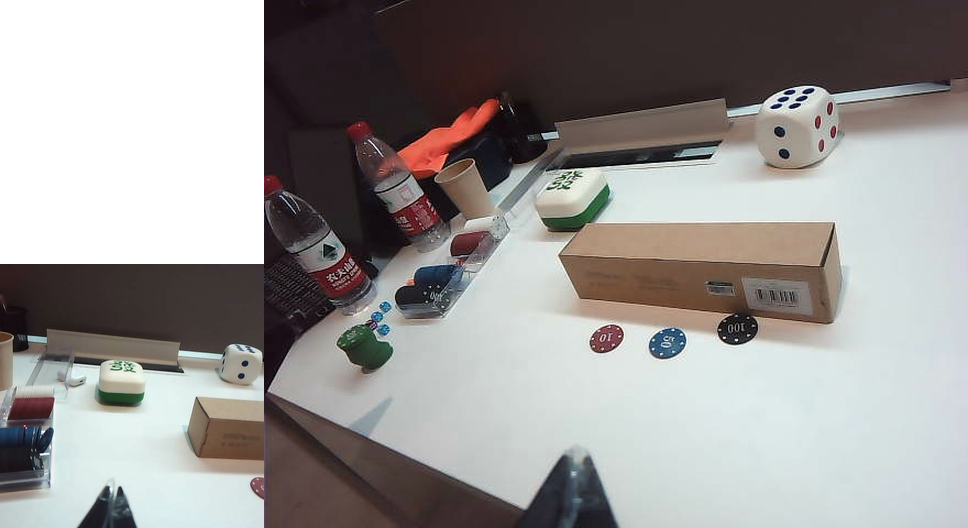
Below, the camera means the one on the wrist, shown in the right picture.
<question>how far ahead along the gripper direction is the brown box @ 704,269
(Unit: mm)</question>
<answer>347</answer>
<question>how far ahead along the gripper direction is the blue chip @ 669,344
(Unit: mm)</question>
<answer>322</answer>
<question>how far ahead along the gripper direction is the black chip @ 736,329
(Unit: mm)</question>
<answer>318</answer>
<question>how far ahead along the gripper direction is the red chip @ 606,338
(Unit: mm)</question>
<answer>354</answer>
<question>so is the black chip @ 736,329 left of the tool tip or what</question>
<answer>no</answer>
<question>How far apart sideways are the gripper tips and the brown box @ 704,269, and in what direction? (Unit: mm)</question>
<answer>81 to the right</answer>
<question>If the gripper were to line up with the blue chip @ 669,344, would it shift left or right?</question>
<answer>right</answer>
